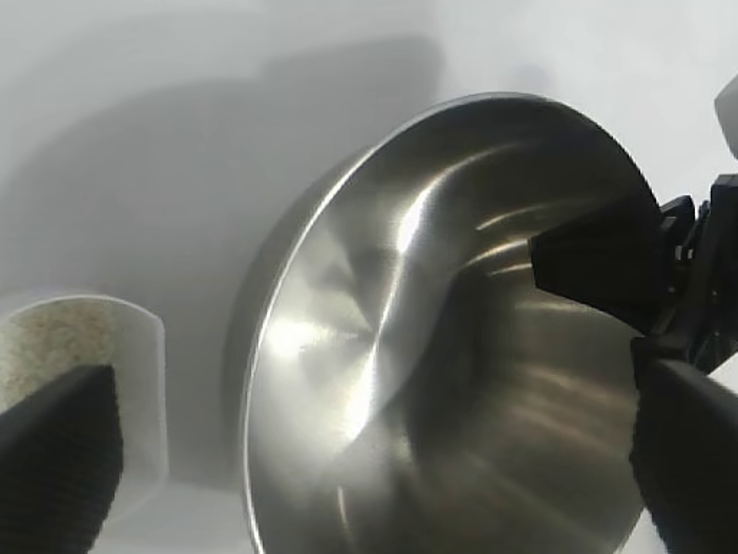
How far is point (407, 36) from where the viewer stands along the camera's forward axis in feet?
1.190

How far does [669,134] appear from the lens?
18.13 inches

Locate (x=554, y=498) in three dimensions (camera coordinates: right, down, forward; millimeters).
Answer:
(80, 95, 324)

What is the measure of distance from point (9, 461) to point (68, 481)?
0.016 metres

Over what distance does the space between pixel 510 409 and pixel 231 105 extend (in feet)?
0.613

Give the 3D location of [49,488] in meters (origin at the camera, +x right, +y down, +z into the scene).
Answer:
(-0.043, 0.028, 0.102)

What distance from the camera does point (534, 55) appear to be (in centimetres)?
40.3

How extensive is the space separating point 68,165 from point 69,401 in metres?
0.206

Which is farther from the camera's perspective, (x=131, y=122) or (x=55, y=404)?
(x=131, y=122)

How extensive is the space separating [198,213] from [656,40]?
12.05 inches

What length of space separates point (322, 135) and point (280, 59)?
39 millimetres

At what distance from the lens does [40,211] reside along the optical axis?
0.286m

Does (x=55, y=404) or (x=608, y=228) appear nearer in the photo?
(x=55, y=404)

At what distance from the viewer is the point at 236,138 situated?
1.061 ft

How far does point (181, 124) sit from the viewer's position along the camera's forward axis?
1.021ft

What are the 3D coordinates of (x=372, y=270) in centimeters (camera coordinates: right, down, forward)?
(0.2, -0.3, 33.6)

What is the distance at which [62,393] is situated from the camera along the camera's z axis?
10.8 centimetres

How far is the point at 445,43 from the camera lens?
374 millimetres

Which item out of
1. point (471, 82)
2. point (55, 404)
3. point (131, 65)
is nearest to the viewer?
point (55, 404)

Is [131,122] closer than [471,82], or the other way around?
[131,122]

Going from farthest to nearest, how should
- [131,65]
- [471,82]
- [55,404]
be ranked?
[471,82] → [131,65] → [55,404]

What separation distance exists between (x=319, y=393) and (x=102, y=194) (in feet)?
0.407

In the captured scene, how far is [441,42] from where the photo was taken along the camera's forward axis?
37.2cm
